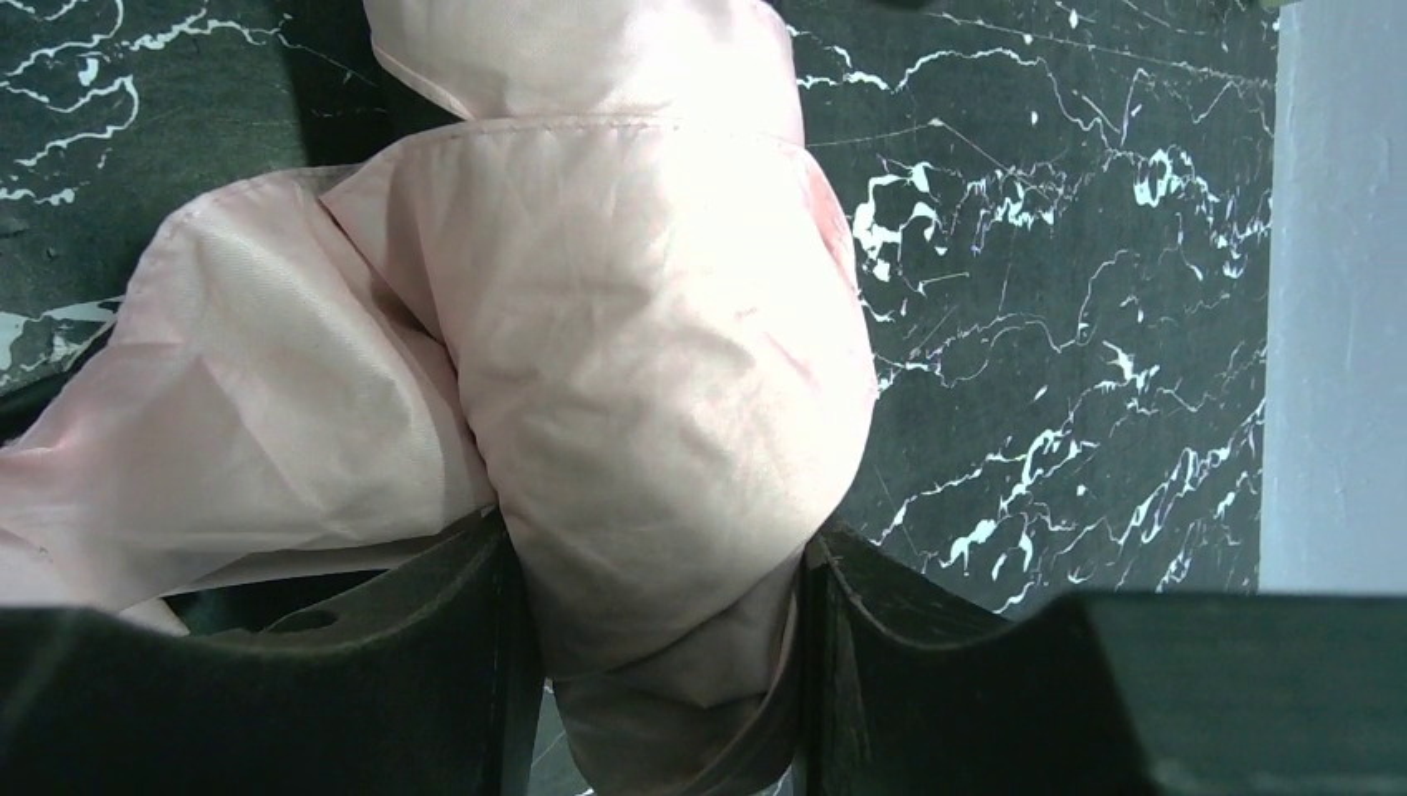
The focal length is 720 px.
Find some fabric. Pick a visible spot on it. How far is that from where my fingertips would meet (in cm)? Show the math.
Where the fingertips would meet: pixel (666, 490), depth: about 14.9 cm
Fabric: pixel (525, 319), depth: about 9.2 cm
Ahead = object depth - fingertip depth = 9.2 - 14.9 = -5.7 cm
Right of the fingertips: about -1.5 cm
Down from the fingertips: about -2.9 cm
Distance = sqrt(ahead^2 + right^2 + down^2) = sqrt((-5.7)^2 + (-1.5)^2 + (-2.9)^2) = 6.6 cm
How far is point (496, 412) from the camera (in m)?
0.10
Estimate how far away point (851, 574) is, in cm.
9.1
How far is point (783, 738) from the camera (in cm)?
10.5
